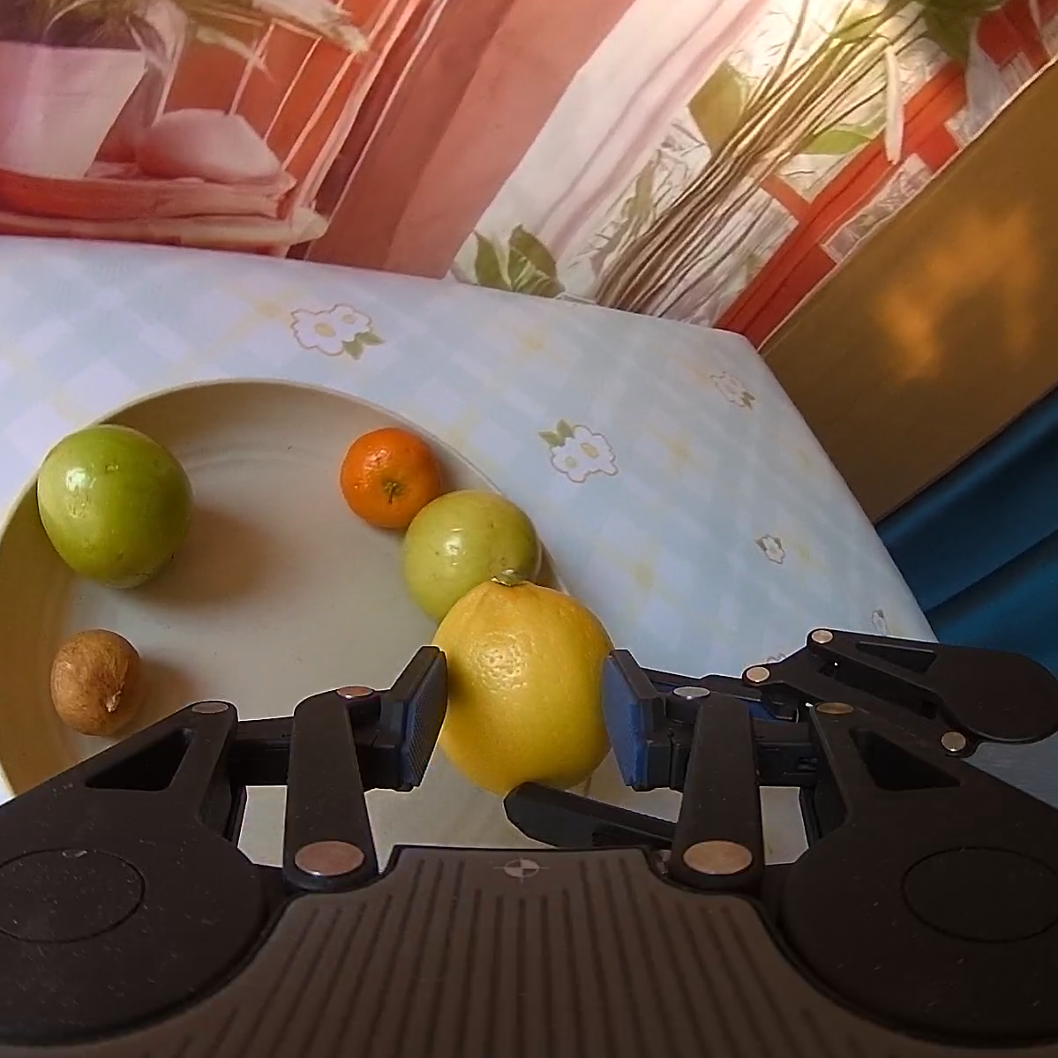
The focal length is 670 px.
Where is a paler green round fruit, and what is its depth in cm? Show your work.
Position in the image: (468, 556)
Opposite edges: (402, 576), (529, 518)
Apparent size = sqrt((529 - 402)**2 + (576 - 518)**2) = 140 px
Actual size ~ 4.5 cm
Distance from the camera = focal length * actual size / apparent size = 670 * 4.5 / 140 = 21.5 cm
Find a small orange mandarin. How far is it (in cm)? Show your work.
Position in the image: (389, 478)
Opposite edges: (352, 512), (423, 440)
Apparent size = sqrt((423 - 352)**2 + (512 - 440)**2) = 101 px
Actual size ~ 3.5 cm
Distance from the camera = focal length * actual size / apparent size = 670 * 3.5 / 101 = 23.2 cm
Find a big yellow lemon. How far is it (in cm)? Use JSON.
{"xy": [521, 688], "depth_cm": 14.9}
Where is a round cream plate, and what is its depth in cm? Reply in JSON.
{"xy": [5, 582], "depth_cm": 13.8}
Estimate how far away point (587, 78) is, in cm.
36.6
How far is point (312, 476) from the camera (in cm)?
23.2
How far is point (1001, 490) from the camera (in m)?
0.658
